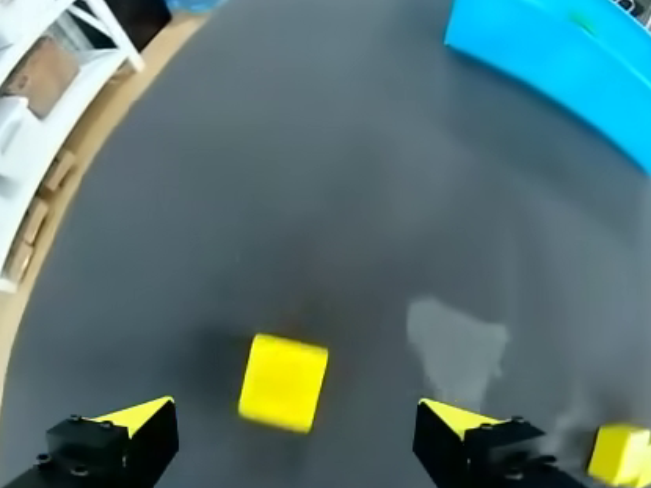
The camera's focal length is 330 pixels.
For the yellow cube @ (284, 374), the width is 1.2 inches.
